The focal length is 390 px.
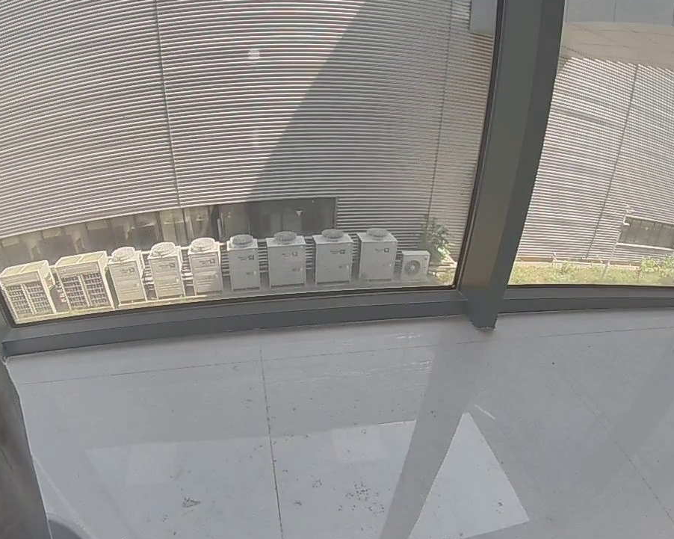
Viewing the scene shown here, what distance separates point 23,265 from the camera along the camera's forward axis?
0.881 metres

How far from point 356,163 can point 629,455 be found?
929 mm

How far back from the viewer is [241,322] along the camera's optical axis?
1.013 metres

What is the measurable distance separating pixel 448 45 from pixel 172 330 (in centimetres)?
101.5

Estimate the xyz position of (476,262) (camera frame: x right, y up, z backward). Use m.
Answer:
(0.395, 0.029, -1.099)

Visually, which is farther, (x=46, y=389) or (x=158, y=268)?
(x=158, y=268)

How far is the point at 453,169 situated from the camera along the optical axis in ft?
3.494

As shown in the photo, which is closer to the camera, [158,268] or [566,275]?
[158,268]

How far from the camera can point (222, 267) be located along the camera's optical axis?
40.66 inches

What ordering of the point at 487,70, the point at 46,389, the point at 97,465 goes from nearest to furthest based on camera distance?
1. the point at 97,465
2. the point at 46,389
3. the point at 487,70

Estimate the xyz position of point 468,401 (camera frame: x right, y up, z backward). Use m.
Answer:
(0.302, -0.284, -0.819)

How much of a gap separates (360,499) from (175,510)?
1.084ft

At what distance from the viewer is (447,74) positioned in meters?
0.961

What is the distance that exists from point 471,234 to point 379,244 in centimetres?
26.9

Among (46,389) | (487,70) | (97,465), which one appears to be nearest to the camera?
(97,465)

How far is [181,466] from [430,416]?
0.526 meters

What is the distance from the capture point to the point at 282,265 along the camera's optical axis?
1070mm

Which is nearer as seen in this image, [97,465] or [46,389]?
[97,465]

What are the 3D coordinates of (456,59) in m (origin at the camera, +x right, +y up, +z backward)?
(0.302, 0.534, -0.948)

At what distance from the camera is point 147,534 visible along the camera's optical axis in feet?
1.596

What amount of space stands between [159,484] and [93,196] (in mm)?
714

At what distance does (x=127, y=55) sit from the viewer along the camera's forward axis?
77.7cm

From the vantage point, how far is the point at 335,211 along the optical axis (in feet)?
3.424
